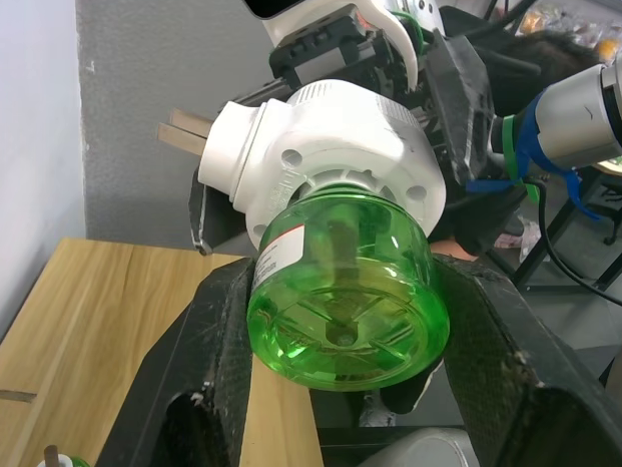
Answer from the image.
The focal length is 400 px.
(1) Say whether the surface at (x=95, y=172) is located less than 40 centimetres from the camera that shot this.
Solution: no
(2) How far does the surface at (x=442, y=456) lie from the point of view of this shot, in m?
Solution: Depth: 0.375 metres.
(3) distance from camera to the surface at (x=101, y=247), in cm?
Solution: Roughly 51.7 centimetres from the viewpoint.
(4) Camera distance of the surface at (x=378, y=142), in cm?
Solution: 10.2 centimetres.
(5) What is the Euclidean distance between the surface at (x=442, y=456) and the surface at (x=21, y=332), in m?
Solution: I'd say 0.424 metres.
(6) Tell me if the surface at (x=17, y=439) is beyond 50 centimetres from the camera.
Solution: no
